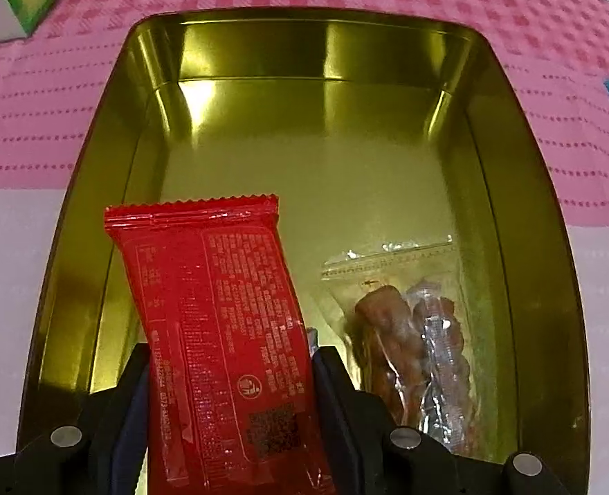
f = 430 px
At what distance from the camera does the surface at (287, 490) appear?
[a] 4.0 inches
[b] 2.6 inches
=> a
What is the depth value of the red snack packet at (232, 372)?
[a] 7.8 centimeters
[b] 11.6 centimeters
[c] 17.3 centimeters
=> b
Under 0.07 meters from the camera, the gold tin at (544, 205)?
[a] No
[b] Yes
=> a
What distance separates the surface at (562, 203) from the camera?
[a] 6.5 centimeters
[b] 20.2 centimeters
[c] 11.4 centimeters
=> b
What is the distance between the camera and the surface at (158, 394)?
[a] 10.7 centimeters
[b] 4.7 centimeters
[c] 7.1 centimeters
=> a
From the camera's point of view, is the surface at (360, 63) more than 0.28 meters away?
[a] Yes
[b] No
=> b
